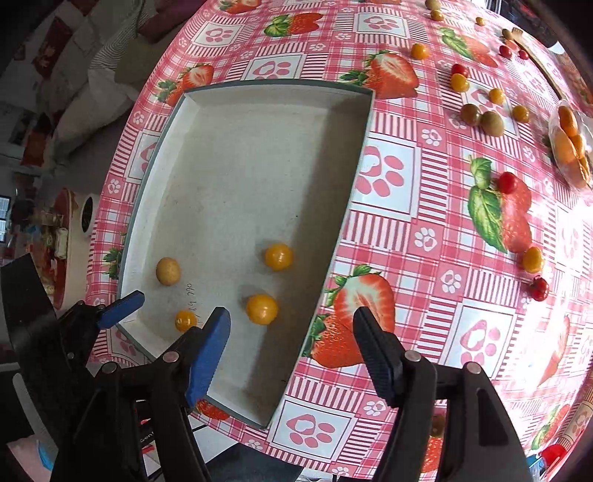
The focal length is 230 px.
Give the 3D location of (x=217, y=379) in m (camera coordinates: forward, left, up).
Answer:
(0.197, 0.074, -0.127)

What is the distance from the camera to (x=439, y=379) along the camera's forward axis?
62mm

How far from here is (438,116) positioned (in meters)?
0.15

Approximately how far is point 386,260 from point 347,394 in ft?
0.39

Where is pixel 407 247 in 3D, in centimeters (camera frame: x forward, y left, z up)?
(16.2, -9.1, 0.5)

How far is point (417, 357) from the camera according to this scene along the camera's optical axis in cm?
7.0

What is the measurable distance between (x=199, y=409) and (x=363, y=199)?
0.917 feet

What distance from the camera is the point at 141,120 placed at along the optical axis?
21.3cm

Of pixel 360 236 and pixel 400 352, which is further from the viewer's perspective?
pixel 360 236

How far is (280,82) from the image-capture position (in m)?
0.16

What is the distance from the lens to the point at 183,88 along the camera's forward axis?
9.18 inches

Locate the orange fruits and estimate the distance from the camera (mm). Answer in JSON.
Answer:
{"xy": [185, 320], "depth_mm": 187}

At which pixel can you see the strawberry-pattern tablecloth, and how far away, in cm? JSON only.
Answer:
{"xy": [408, 208], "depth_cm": 16.2}

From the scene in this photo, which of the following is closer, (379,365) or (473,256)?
(379,365)

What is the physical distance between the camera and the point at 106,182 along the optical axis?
7.69 inches

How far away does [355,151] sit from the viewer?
0.17m

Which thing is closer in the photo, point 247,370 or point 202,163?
point 247,370

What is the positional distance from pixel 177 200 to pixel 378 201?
0.20 metres

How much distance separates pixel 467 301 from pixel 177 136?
0.34m
